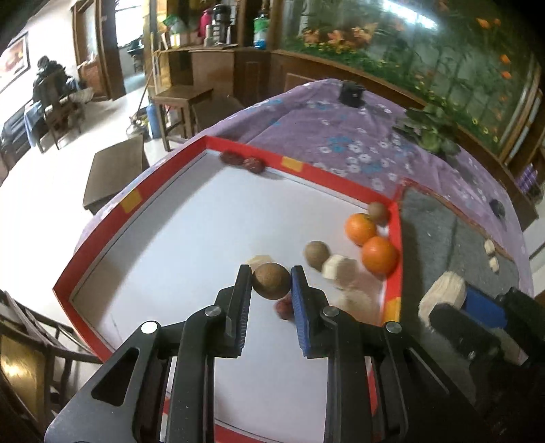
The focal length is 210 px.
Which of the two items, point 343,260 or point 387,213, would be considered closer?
point 343,260

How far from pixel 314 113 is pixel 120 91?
144.98 inches

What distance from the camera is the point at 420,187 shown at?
276mm

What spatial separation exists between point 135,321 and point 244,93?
1.575 m

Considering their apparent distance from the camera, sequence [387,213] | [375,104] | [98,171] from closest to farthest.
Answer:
[387,213] < [375,104] < [98,171]

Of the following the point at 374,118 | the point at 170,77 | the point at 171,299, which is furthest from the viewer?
the point at 170,77

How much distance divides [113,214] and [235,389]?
18.4 cm

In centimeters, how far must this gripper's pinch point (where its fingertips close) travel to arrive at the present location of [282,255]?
5.5

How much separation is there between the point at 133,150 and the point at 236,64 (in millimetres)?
944

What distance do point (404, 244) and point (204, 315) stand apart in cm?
23.0

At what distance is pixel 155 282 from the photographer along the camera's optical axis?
15.1 centimetres

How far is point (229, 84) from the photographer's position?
125.1 centimetres

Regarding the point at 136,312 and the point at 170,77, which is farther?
the point at 170,77

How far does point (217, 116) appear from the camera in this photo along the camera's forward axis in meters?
0.986

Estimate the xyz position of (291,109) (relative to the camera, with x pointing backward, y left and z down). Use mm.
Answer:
(-388, -45, -233)

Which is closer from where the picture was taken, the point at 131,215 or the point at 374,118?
the point at 131,215

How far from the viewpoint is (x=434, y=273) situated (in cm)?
18.8

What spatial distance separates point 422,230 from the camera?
228 millimetres

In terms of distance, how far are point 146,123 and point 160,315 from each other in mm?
1955

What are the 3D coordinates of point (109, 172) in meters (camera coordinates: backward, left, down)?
(-0.614, 0.613, -0.189)

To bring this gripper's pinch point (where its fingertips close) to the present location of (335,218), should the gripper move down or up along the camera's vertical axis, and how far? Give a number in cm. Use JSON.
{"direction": "up", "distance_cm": 3.9}

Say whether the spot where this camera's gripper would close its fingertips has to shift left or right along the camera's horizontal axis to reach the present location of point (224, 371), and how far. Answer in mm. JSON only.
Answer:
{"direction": "left", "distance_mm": 31}

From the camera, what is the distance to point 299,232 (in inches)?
7.96

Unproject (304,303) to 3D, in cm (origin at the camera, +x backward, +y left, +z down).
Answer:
(-8.4, -1.5, 3.5)

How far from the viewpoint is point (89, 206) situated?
0.534 metres

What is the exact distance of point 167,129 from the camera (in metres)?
1.393

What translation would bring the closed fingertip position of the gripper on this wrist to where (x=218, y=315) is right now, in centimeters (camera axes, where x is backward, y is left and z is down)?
(5.5, 2.0, 0.2)
